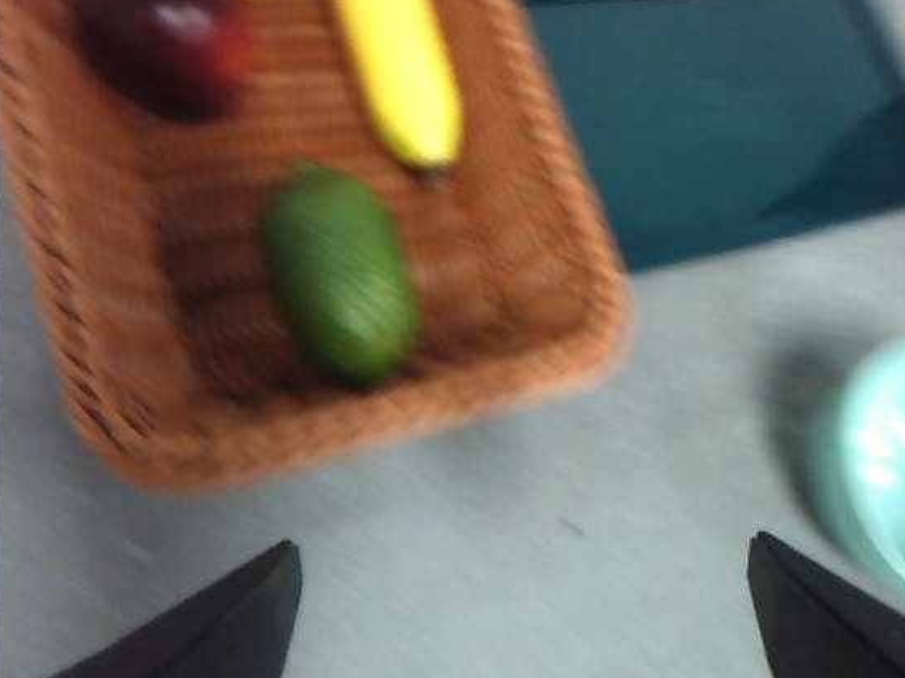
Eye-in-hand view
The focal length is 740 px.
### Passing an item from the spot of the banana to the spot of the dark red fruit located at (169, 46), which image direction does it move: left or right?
left

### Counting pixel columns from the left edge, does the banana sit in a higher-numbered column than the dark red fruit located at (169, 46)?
yes

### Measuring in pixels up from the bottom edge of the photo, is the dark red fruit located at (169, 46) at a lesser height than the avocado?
no

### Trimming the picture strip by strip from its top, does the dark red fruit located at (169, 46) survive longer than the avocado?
no

